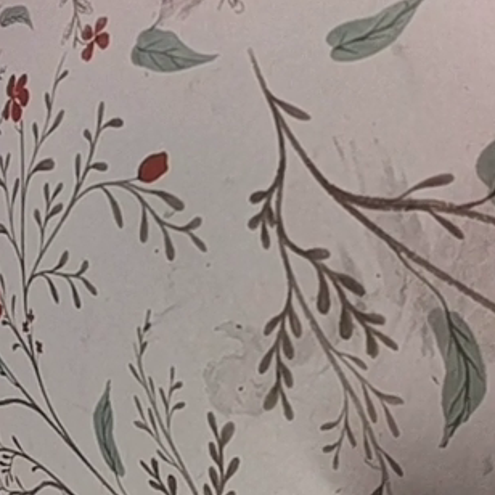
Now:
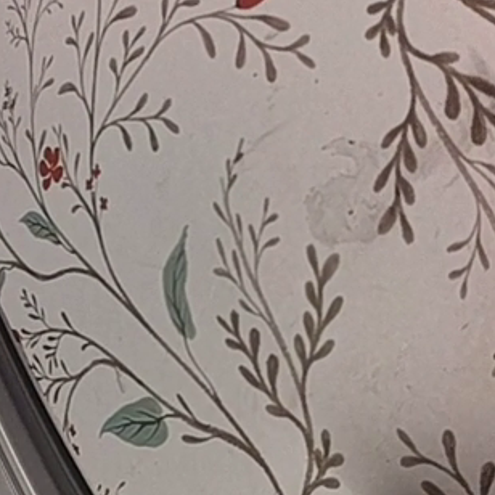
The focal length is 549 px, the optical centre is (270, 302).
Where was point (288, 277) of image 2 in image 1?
[194, 436]
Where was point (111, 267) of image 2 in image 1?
[50, 405]
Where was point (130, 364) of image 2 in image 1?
[74, 489]
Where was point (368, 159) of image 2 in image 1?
[253, 344]
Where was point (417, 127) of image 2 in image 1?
[293, 319]
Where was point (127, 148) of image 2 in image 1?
[55, 300]
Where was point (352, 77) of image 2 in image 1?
[238, 265]
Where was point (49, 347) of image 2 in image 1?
[4, 464]
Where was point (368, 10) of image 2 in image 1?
[251, 199]
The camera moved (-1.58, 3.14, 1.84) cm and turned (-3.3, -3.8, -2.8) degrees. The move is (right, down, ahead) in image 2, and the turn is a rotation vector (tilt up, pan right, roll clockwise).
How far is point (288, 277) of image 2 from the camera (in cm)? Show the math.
Same point in image 1: (194, 436)
Lens distortion: small
Corrected for the turn = (194, 436) rotated by (3.3, 3.8, 2.8) degrees = (226, 399)
Disparity in y = 399 - 277 = 122 px
Pixels from centre = 399 - 302 = 97 px
Depth = (focal length * move down - pixels from centre * move ahead) / disparity = (549 * 3.14 - 97 * 1.84) / 122 = (1723.86 - 178.48) / 122 = 1545.38 / 122 = 12.7 cm
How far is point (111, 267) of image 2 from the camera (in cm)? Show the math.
Same point in image 1: (50, 405)
Lens distortion: too large to triangulate
Estimated depth ~ 15.9 cm
